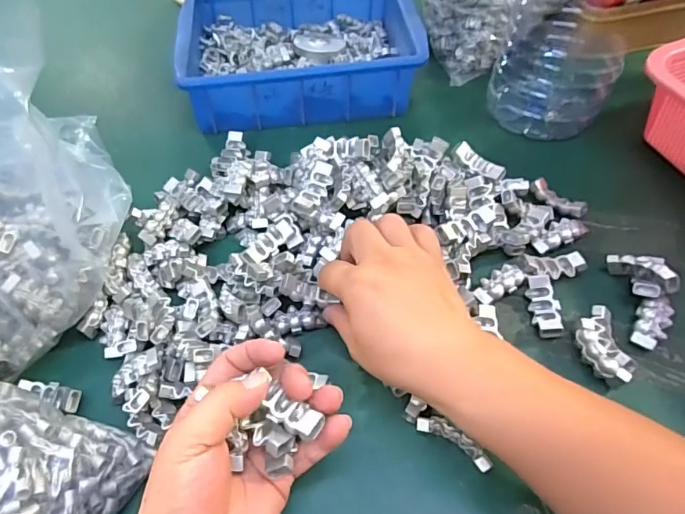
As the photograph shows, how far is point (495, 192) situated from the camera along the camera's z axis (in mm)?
416

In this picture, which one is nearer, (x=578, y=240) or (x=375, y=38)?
(x=578, y=240)

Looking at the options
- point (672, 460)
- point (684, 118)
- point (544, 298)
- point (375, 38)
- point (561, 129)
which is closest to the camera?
point (672, 460)

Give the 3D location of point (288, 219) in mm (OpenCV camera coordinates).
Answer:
(-46, -31, 386)

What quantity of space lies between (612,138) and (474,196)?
0.568ft

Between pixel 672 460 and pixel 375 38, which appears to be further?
pixel 375 38

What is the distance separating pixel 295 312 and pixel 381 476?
0.406 ft

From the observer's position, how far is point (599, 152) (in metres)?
0.474

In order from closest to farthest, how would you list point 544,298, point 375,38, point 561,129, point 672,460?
point 672,460, point 544,298, point 561,129, point 375,38

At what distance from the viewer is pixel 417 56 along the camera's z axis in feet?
1.485

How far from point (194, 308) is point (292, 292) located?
0.074 meters

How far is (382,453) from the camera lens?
1.045 ft

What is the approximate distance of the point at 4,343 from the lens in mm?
297

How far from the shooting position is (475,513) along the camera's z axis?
0.993 feet

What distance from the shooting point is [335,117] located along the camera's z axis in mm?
493

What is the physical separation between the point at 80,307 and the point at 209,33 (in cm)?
35.4

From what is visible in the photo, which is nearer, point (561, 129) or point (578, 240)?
point (578, 240)

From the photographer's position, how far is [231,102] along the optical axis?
0.456 m

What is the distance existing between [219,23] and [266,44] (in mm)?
70

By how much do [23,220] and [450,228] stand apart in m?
0.340

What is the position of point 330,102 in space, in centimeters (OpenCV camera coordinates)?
(-1.4, -15.8, 47.8)

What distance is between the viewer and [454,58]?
534 millimetres

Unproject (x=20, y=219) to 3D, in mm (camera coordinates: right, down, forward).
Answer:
(-260, -30, 352)
